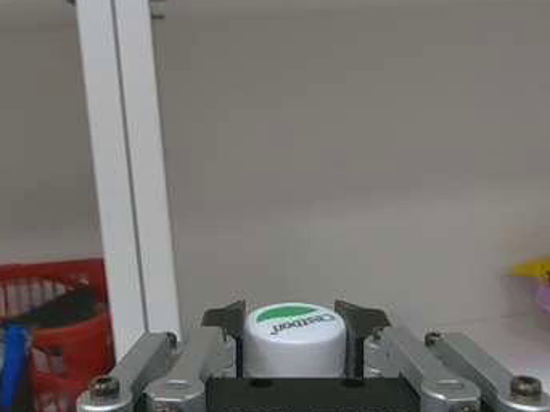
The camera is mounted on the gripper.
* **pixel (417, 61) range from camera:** 24.2 inches.
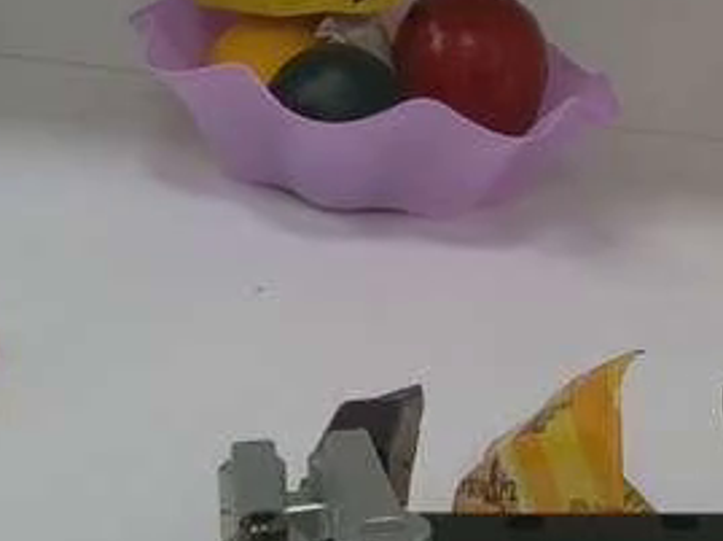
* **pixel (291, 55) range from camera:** 18.4 inches.
